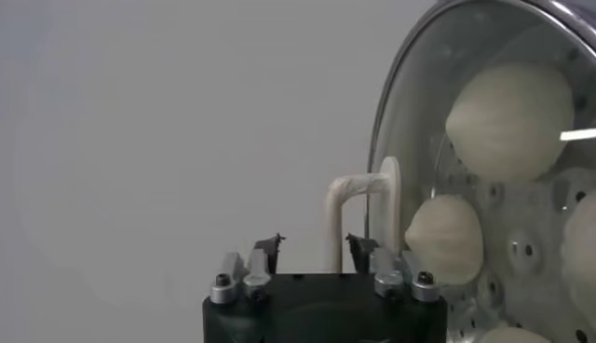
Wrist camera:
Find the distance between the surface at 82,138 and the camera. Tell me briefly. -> The camera sees the surface at 82,138 at a depth of 48 cm.
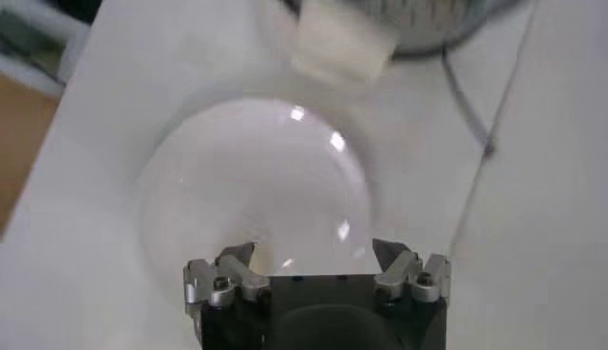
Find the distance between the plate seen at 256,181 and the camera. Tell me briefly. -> The camera sees the plate seen at 256,181 at a depth of 44 cm.
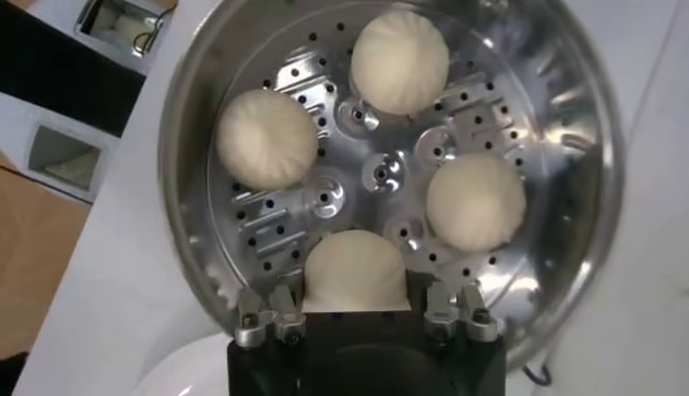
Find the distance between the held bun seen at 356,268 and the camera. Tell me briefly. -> The camera sees the held bun seen at 356,268 at a depth of 23 cm.
